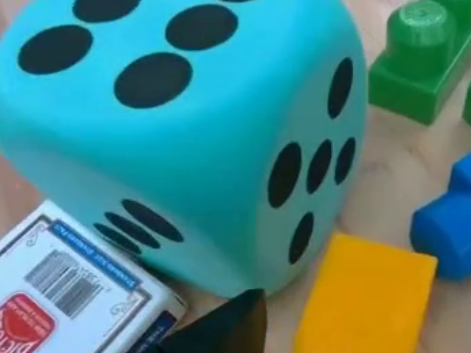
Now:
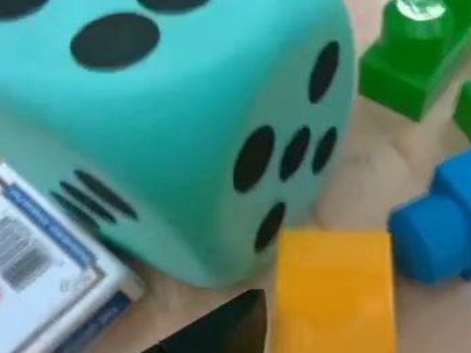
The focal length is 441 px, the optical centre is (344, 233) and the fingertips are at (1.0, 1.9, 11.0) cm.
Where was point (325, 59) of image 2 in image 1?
[340, 75]
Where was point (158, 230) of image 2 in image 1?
[200, 250]
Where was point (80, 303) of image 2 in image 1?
[130, 325]
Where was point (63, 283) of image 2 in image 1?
[112, 307]
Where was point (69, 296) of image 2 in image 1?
[119, 319]
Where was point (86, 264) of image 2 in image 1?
[131, 287]
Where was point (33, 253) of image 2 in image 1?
[82, 281]
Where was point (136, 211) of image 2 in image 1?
[181, 233]
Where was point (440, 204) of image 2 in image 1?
[461, 201]
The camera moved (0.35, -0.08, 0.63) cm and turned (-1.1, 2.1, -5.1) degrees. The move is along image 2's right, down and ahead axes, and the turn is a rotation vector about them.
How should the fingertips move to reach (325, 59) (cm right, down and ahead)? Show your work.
Match in image 1: (340, 75)
Lens distortion: small, but the parallax is too slight for a reliable depth
Estimated depth ≈ 11.2 cm
Right of the camera = (x - centre x) × depth / focal length = (325 - 344) × 11.2 / 441 = -0.5 cm
Down from the camera = (y - centre y) × depth / focal length = (59 - 233) × 11.2 / 441 = -4.4 cm
From the fingertips = (right, down, depth) - fingertips = (-0.5, -4.4, 11.2) - (1.0, 1.9, 11.0) = (-1.5, -6.3, 0.2) cm
Between the fingers? no
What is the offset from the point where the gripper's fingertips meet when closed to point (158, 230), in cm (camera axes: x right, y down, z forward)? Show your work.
Match in image 1: (200, 250)
Lens distortion: small
With the camera's turn undone = (200, 250) rotated by (1.1, -2.1, 5.1) degrees = (181, 228)
Disparity in x = 181 - 158 = 23 px
Pixels from centre = 181 - 344 = -163 px
Depth = (focal length × move right - pixels from centre × move ahead) / disparity = (441 × 0.35 - (-163) × 0.63) / 23 = (154.35 - (-102.69)) / 23 = 257.04 / 23 = 11.2 cm
Right of the camera = (x - centre x) × depth / focal length = (158 - 344) × 11.2 / 441 = -4.7 cm
Down from the camera = (y - centre y) × depth / focal length = (230 - 233) × 11.2 / 441 = -0.1 cm
From the fingertips = (right, down, depth) - fingertips = (-4.7, -0.1, 11.2) - (1.0, 1.9, 11.0) = (-5.7, -2.0, 0.2) cm
Between the fingers? no
